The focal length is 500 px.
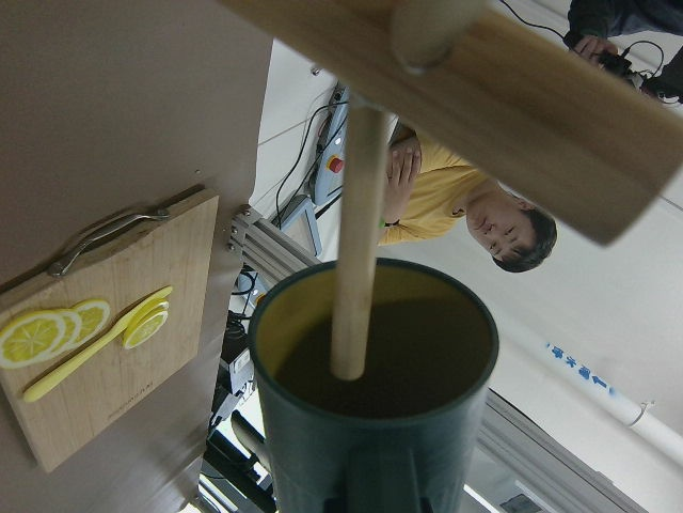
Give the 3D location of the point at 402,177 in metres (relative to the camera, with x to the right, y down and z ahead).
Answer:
(0.162, -0.213, 1.311)

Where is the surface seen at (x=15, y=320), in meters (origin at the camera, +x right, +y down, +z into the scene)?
(-0.251, 0.047, 0.380)

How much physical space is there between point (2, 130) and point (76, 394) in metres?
0.327

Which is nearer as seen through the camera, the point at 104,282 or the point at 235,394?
the point at 104,282

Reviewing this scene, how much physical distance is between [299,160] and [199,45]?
52.2 cm

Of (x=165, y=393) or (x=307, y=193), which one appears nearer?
(x=165, y=393)

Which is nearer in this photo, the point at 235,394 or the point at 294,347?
the point at 294,347

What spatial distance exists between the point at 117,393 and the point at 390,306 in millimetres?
541

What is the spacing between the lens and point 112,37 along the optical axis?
32.5 cm

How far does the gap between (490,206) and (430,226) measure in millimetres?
213

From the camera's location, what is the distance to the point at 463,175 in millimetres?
1436

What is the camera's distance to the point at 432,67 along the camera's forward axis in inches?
3.39

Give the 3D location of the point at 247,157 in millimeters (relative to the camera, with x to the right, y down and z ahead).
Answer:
(-104, -112, 548)

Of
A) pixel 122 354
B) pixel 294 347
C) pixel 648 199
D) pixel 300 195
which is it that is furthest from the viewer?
pixel 300 195

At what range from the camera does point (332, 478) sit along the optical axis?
0.129 meters

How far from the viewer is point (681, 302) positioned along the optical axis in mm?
2303

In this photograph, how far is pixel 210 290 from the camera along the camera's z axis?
67.3 cm

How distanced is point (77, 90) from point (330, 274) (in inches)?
10.17

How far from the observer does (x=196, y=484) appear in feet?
4.539

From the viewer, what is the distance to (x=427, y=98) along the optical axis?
0.089 m

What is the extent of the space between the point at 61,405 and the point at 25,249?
0.223 meters

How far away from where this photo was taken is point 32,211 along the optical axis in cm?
35.7

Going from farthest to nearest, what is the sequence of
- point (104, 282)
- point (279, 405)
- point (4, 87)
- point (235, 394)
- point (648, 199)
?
1. point (235, 394)
2. point (104, 282)
3. point (4, 87)
4. point (279, 405)
5. point (648, 199)
